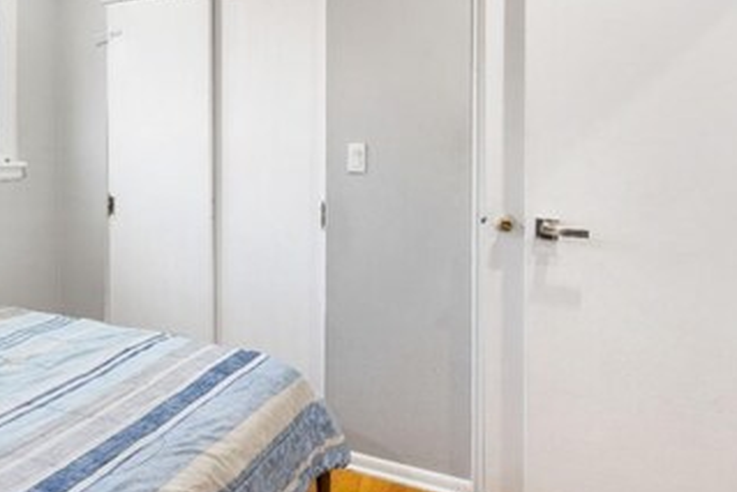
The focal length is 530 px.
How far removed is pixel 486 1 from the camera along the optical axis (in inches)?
73.9

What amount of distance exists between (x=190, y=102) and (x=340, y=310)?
118 centimetres

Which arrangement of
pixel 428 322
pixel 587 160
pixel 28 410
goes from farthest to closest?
pixel 428 322, pixel 587 160, pixel 28 410

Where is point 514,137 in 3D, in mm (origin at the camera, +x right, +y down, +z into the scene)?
(495, -409, 1950)

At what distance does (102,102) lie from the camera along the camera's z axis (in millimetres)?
2527

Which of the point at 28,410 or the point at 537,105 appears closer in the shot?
the point at 28,410

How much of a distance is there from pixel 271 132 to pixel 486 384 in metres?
1.32

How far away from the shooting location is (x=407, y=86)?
6.70ft

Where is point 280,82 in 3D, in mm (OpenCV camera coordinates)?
(-408, -747, 2255)

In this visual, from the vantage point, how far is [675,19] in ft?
5.29

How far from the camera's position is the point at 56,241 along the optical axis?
2707 mm

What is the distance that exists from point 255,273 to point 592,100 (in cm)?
155

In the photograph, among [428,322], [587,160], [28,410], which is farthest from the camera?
[428,322]

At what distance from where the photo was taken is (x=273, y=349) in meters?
2.50

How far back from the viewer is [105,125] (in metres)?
2.54

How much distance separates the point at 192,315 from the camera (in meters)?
2.56

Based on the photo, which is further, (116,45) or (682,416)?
(116,45)

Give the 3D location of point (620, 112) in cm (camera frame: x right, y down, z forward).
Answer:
(75, -43, 171)

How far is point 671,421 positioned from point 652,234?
551 millimetres

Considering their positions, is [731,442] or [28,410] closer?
[28,410]

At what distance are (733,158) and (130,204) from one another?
2.42 meters

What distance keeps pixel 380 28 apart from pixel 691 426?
163 centimetres

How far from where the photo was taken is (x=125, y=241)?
8.57ft
